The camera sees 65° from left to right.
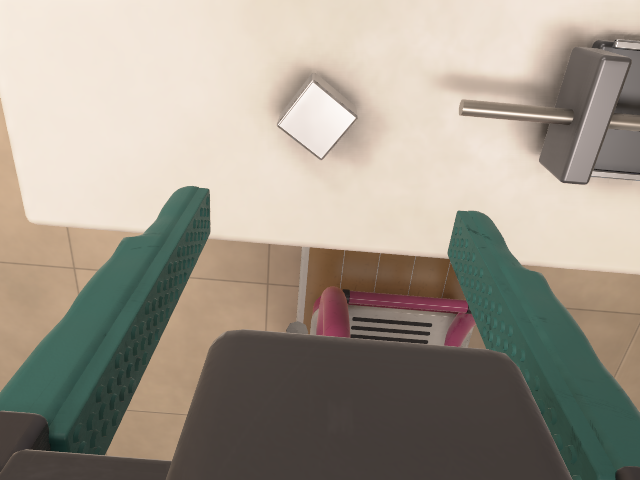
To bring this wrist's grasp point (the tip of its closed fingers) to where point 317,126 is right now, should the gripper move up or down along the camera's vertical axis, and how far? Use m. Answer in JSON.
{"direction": "up", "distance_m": 0.098}

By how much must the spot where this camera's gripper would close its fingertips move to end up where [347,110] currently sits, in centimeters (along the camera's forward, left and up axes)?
(28.5, -2.1, 11.1)

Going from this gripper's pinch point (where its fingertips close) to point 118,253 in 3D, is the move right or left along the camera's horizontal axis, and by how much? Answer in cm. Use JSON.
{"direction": "left", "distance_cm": 5.3}

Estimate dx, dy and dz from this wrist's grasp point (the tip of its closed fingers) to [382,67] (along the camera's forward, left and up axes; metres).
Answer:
(0.303, -0.055, 0.156)

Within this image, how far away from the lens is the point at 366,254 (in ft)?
4.246

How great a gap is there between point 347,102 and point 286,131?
6.4 cm

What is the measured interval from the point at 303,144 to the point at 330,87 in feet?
0.193

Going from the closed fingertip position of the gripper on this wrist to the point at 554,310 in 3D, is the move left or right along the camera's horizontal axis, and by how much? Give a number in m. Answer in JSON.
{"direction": "right", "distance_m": 0.050}

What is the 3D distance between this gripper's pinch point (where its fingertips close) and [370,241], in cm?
39.3

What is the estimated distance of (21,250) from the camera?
1532 mm

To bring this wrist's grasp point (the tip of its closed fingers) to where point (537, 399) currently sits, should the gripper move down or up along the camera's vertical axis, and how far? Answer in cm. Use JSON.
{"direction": "down", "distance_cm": 3.8}

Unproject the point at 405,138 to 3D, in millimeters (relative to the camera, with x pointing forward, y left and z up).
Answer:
(503, -86, 102)

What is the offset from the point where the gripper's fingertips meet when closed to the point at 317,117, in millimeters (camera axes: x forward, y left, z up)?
(288, 6, 105)

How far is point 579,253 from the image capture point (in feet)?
1.837

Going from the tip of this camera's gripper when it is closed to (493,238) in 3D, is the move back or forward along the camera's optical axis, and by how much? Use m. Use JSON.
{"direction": "back", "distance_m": 0.021}

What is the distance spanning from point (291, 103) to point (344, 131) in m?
0.055

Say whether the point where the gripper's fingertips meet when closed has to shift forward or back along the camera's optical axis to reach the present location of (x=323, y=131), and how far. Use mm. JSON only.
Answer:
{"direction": "forward", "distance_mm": 294}

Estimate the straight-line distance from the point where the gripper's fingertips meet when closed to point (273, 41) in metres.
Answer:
0.346

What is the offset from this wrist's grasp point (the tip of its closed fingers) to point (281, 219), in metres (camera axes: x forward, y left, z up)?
(0.379, 0.046, 0.016)

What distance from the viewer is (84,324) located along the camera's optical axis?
9.7 centimetres
